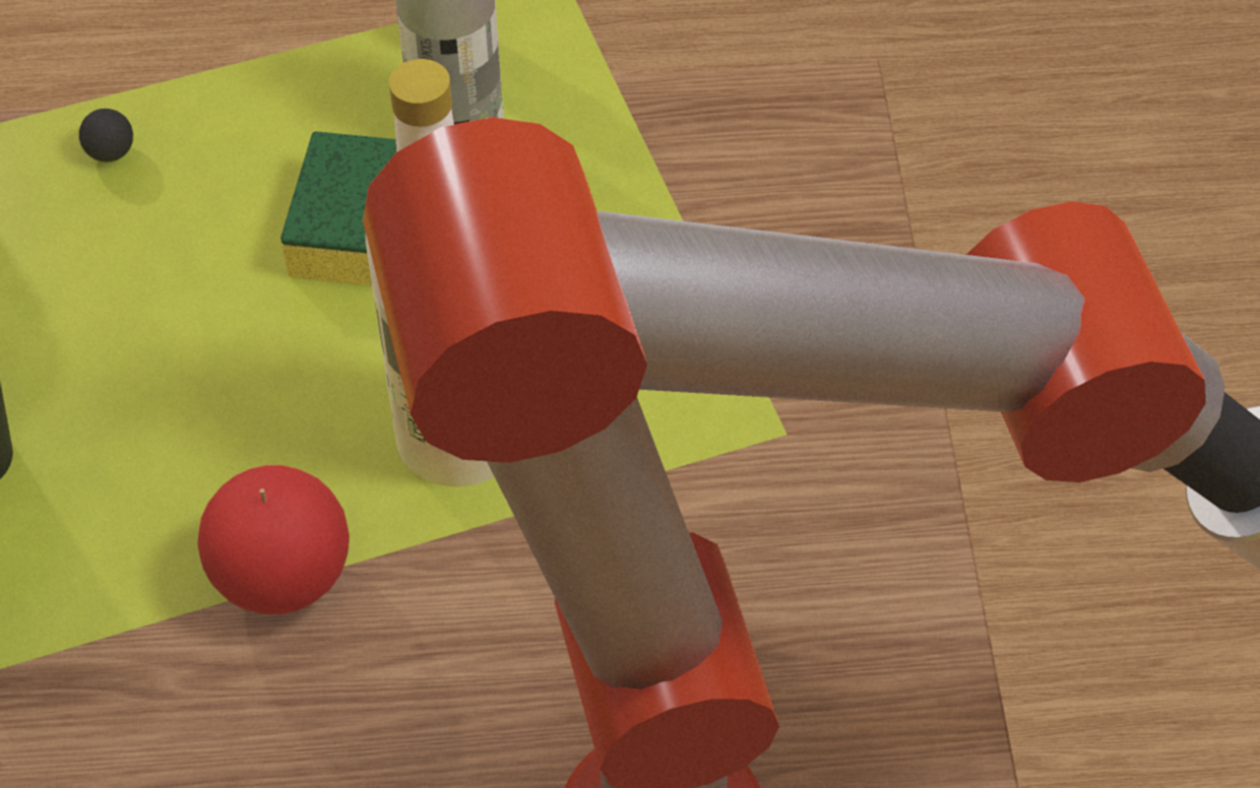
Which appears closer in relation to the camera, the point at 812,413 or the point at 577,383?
the point at 577,383

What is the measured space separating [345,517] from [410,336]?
0.520m

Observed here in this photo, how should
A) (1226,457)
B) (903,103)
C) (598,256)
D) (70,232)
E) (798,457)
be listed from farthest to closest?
(903,103) → (70,232) → (798,457) → (1226,457) → (598,256)

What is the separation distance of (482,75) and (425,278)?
0.686 m

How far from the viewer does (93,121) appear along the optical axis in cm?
148.3

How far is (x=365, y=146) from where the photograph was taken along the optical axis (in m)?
1.463

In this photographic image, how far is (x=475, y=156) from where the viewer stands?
31.50 inches

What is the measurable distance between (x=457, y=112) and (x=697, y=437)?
10.61 inches

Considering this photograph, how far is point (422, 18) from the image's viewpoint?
139.8 centimetres

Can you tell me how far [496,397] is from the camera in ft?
2.590

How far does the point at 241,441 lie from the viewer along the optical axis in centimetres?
137.3

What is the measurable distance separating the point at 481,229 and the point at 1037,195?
6.525 ft

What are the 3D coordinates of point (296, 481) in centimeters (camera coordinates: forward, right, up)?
(126.9, -18.4, -4.8)

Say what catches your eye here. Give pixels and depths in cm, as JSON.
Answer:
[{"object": "sponge", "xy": [333, 208], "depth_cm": 143.2}]

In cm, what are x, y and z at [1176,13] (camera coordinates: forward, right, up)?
(286.8, 68.4, 47.6)

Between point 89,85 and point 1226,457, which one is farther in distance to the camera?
point 89,85

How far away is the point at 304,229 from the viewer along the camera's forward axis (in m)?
1.422

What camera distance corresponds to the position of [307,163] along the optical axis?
1455mm
